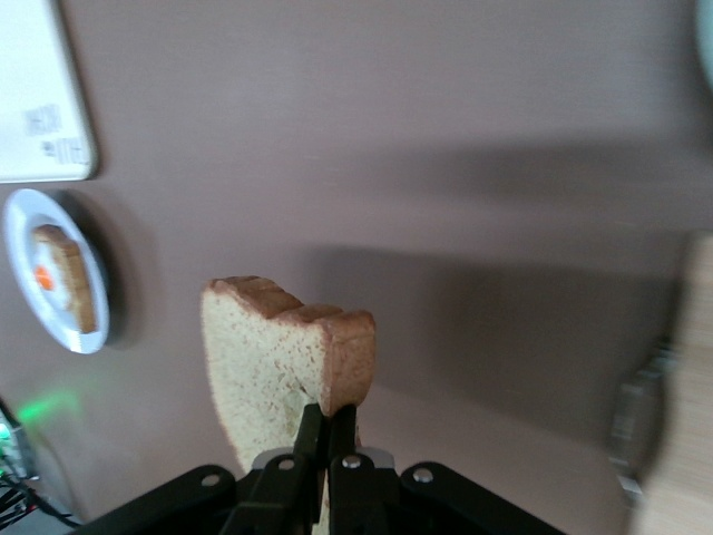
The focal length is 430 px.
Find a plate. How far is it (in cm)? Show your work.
Location: (30, 211)
Edge pixels: (15, 192), (99, 348)
Span in pixels = sqrt((99 - 15)**2 + (348 - 192)**2) = 177 px
Physical span ~ 22.0 cm
Depth = focal length * physical span / span in pixels = 430 * 22.0 / 177 = 53.4 cm
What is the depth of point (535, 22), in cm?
22.3
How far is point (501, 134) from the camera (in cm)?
24.8
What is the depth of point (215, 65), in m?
0.344
